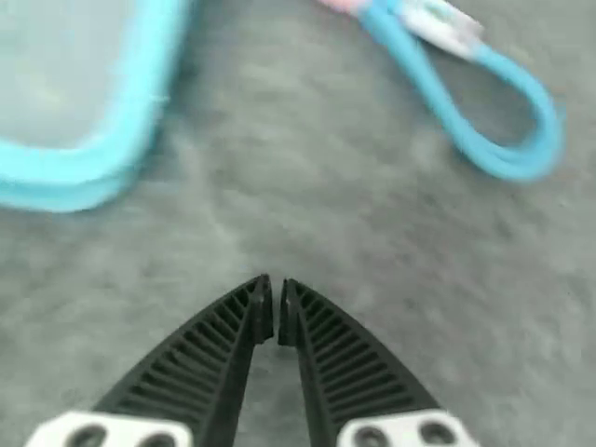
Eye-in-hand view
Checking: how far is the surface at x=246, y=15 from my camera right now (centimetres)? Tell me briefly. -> About 14.7 centimetres from the camera.
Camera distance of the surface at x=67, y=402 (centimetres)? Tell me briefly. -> 12.6 centimetres or so.
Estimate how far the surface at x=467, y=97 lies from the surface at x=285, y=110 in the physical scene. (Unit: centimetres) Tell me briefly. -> It comes to 6.7 centimetres.
